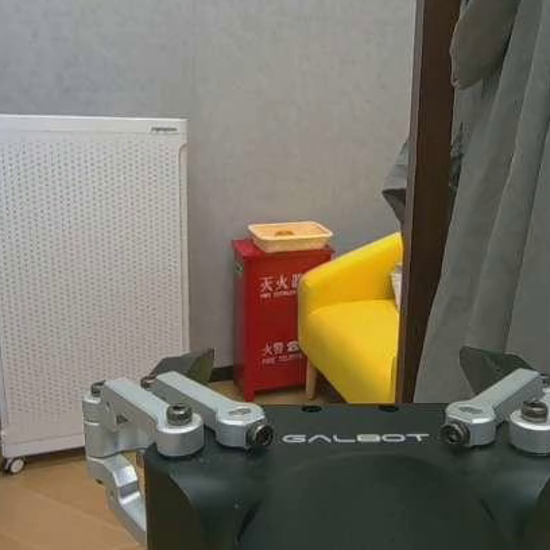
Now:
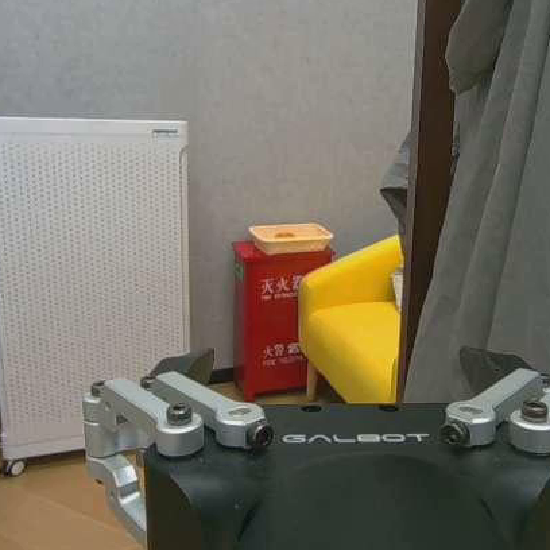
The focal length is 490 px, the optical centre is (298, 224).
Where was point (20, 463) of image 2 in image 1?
[20, 461]
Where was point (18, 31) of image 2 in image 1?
[17, 29]
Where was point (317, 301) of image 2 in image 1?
[316, 299]
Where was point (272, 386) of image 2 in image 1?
[272, 384]
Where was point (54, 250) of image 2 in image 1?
[53, 248]
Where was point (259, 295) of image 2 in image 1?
[258, 294]
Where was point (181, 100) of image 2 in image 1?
[180, 98]
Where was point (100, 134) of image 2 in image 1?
[99, 132]
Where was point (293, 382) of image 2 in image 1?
[292, 380]
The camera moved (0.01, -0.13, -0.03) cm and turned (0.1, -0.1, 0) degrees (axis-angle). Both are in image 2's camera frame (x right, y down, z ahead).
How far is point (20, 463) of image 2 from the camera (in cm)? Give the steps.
In image 1: (20, 461)
Lens distortion: small
Corrected for the turn = (20, 461) rotated by (-0.1, 0.1, 0) degrees = (21, 462)
Disparity in x = 21 - 20 = 1 px, too small to triangulate
Depth by eye ≈ 133.6 cm
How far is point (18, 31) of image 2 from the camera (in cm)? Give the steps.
In image 1: (17, 29)
Lens distortion: small
Corrected for the turn = (17, 29) rotated by (-0.1, 0.1, 0) degrees = (18, 30)
Disparity in y = 30 - 31 = -1 px, too small to triangulate
Depth by eye ≈ 129.4 cm
